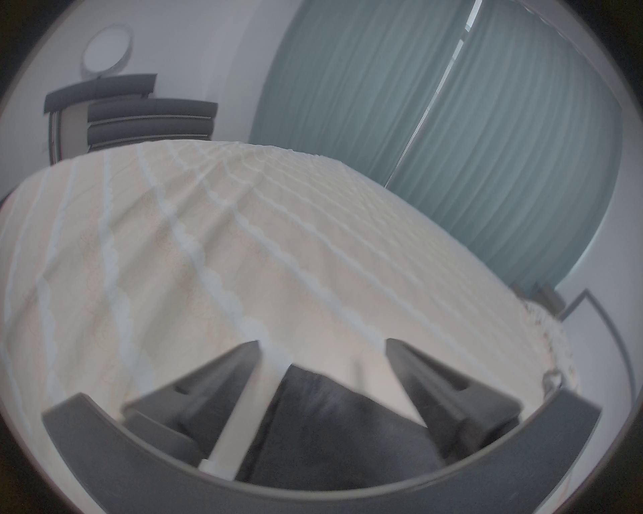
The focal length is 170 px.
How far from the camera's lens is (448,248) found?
561mm

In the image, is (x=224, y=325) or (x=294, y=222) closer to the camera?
(x=224, y=325)

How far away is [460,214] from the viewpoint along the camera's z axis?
1.020 m

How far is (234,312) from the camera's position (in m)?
0.116

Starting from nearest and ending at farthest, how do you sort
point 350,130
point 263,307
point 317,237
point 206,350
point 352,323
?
point 206,350 → point 263,307 → point 352,323 → point 317,237 → point 350,130

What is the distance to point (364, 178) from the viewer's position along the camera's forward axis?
884 mm

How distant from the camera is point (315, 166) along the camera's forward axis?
2.017 feet

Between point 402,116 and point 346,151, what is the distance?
0.513m

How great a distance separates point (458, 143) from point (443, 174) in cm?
25.0

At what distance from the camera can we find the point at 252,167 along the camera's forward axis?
348 millimetres

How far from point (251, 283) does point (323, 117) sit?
165.1cm

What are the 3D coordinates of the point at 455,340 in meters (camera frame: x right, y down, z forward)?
(0.190, 0.117, 0.192)

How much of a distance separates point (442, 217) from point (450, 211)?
0.221 feet

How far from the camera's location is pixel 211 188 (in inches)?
8.56

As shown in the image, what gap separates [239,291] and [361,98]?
159.4cm

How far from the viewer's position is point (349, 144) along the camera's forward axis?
4.086ft

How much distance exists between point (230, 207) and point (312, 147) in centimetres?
152.0

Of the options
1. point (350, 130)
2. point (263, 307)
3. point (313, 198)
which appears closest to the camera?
point (263, 307)

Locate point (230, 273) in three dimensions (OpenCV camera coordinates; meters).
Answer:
(-0.077, 0.014, 0.139)

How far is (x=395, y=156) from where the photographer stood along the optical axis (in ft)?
3.653

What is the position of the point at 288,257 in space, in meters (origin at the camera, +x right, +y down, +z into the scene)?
(-0.035, 0.000, 0.184)

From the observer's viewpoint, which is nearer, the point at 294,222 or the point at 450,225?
the point at 294,222

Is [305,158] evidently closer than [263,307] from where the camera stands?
No
